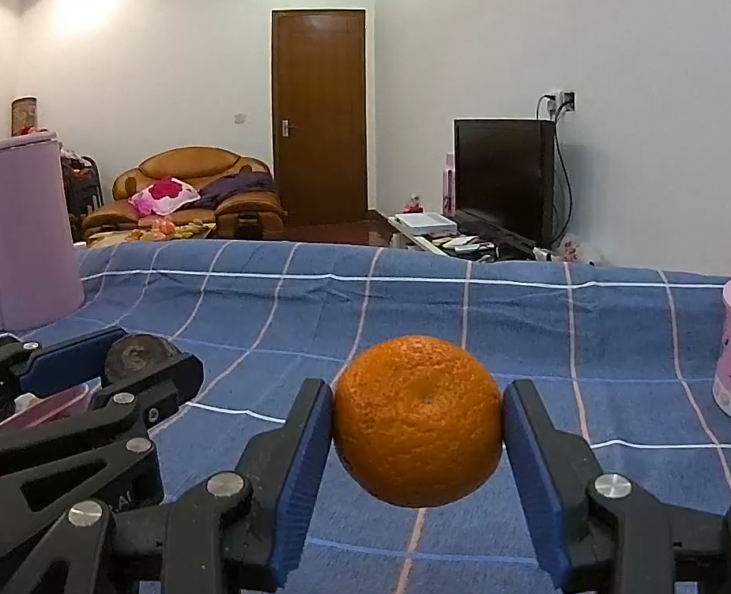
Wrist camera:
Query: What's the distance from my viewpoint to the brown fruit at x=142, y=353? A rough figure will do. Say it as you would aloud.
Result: eighteen centimetres
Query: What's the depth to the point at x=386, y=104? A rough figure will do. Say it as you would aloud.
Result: three hundred ninety-seven centimetres
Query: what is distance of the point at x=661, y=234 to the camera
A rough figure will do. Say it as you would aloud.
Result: one hundred seventeen centimetres
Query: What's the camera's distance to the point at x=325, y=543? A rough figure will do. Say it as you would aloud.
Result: twenty-one centimetres
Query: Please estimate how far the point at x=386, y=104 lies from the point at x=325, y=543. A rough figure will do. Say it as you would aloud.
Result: four hundred sixteen centimetres
